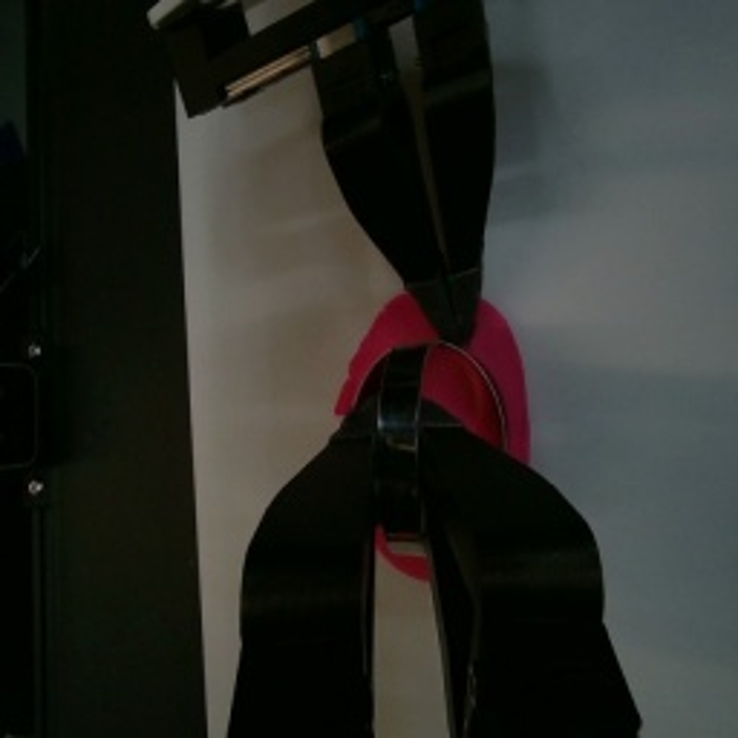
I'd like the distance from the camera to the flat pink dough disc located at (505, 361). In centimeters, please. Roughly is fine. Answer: 18 cm.
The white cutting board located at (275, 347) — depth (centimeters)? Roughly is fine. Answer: 21 cm.
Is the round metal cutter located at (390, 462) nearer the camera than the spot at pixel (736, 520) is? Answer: Yes.
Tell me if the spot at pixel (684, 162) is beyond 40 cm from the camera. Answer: No.
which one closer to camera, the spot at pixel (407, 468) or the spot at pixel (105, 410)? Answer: The spot at pixel (407, 468).
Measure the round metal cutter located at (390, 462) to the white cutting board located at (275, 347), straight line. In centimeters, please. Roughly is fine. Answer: 12 cm.
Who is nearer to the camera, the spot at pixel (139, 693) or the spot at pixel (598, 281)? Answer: The spot at pixel (598, 281).
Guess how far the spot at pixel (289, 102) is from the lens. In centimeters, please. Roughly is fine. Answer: 21 cm.
